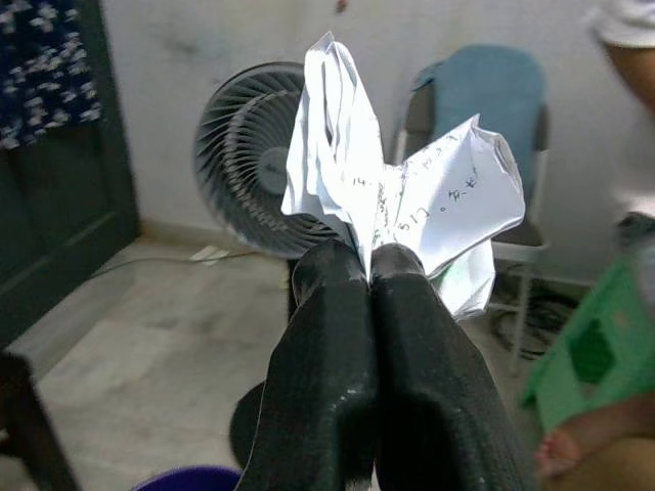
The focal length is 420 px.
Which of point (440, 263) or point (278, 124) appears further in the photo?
point (278, 124)

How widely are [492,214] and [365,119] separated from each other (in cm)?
4.4

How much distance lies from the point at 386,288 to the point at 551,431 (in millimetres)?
951

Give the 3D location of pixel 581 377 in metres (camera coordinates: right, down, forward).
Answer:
(0.533, 0.286, 0.883)

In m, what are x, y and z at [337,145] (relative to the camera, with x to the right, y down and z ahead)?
(0.002, -0.023, 0.100)

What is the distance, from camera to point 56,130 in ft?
3.548

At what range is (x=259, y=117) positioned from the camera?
494 millimetres

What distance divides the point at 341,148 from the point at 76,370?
1127mm

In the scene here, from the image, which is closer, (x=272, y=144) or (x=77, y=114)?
(x=272, y=144)

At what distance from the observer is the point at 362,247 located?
9.1cm

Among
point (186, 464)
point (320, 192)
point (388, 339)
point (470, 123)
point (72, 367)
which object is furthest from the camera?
point (72, 367)

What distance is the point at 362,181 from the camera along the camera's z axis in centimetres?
10.2

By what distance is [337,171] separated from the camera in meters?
0.098

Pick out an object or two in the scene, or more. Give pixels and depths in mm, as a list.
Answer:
- crumpled white paper (393, 189): 119 mm

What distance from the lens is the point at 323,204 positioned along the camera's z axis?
9.7 cm

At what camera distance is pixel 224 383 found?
99.2 centimetres

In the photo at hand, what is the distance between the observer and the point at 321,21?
3.642 ft

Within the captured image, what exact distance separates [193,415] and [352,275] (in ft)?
3.194
